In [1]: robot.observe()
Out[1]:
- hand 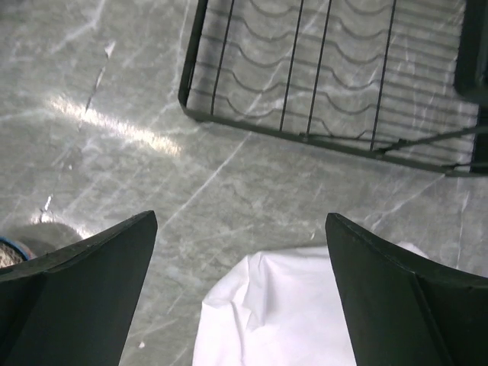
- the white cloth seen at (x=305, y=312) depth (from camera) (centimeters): 39.2
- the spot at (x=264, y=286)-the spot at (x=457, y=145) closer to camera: spot at (x=264, y=286)
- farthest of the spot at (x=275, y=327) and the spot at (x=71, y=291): spot at (x=275, y=327)
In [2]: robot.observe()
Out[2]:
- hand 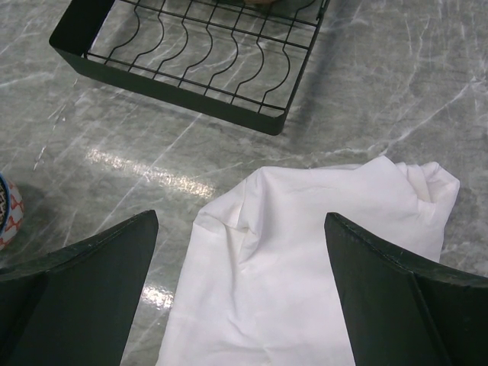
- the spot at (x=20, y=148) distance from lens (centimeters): 39.0
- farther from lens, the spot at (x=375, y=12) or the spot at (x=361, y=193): spot at (x=375, y=12)
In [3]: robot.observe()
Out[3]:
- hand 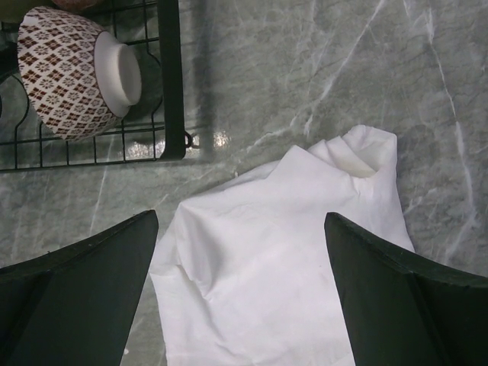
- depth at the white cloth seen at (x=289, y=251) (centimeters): 30.7
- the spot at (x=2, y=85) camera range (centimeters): 37.1
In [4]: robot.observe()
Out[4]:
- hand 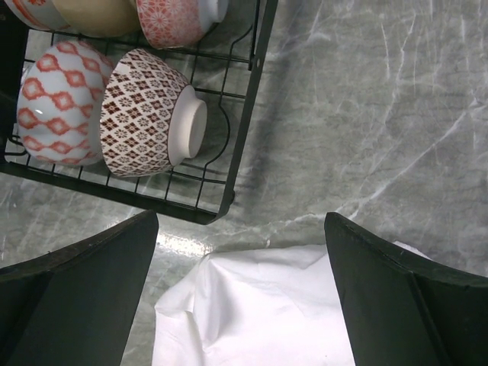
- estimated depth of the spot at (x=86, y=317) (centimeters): 8.7
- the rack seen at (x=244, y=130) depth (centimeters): 29.0
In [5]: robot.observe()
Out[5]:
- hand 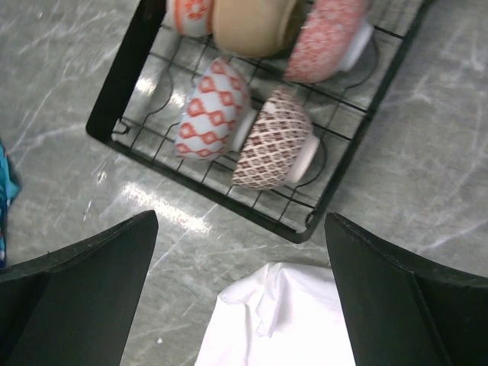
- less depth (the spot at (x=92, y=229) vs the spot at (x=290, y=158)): spot at (x=290, y=158)
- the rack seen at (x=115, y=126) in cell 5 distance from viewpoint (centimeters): 41.5
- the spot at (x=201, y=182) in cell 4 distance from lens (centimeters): 31.4
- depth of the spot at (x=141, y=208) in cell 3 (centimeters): 35.1
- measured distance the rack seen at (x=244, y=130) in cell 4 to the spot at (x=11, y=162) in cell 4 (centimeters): 28.8
